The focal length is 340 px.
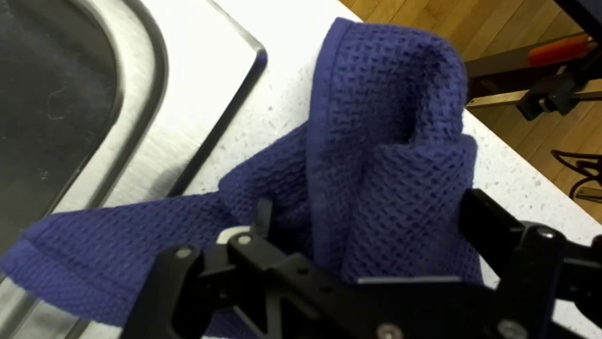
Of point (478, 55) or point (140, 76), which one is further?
point (478, 55)

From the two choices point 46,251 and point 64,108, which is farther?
point 64,108

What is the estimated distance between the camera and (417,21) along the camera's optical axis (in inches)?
40.61

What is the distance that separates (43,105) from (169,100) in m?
0.193

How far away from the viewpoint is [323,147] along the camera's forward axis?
0.135m

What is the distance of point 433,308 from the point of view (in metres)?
0.084

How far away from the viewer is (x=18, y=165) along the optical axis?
29.8 cm

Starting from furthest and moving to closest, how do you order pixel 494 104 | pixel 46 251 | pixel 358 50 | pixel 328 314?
pixel 494 104 > pixel 46 251 > pixel 358 50 > pixel 328 314

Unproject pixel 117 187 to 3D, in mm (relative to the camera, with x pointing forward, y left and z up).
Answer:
(180, 98, -11)

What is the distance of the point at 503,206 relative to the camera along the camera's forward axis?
0.204 meters

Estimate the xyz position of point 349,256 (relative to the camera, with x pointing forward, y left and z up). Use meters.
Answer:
(0.137, -0.018, -0.036)

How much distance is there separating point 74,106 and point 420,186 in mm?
298

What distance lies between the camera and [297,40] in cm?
18.1

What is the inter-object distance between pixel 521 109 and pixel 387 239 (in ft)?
0.919

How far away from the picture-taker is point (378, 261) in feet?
0.430

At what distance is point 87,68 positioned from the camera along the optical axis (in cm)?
29.0

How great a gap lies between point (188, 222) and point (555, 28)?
4.322 feet

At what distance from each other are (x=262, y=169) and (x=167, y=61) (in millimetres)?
76

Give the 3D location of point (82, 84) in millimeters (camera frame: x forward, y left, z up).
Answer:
(292, 189, 69)

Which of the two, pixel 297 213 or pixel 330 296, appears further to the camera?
pixel 297 213

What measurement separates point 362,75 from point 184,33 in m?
0.098

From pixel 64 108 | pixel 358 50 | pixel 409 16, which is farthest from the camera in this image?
pixel 409 16

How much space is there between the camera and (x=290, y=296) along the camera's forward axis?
0.087 meters
